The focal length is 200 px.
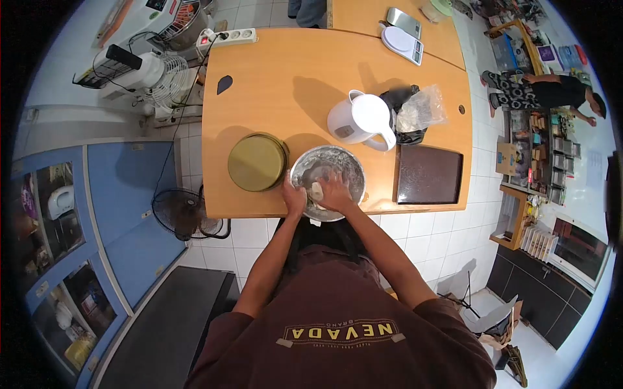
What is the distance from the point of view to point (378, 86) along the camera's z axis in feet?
2.080

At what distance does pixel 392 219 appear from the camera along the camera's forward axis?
154.0 centimetres

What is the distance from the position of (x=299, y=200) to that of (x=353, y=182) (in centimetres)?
20.7

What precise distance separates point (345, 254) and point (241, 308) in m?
0.287

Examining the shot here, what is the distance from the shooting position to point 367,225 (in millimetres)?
498

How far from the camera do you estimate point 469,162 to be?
29.33 inches

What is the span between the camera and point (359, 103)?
448 mm

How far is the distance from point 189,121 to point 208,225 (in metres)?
0.779

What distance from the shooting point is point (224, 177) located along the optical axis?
641mm

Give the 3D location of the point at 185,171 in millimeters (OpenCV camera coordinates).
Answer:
(-982, -231, 1270)

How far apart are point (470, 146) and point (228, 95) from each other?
1.071 meters

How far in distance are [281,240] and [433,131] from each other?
0.744 meters

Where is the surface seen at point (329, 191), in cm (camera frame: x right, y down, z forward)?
(4.2, -3.1, 59.4)

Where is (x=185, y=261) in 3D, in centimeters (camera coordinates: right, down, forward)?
(-98.6, 45.1, 122.6)

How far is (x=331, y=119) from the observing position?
61.7 cm

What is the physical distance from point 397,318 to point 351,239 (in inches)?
13.43

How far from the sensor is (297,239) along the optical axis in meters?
0.552

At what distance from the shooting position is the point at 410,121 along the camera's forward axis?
60.4 centimetres
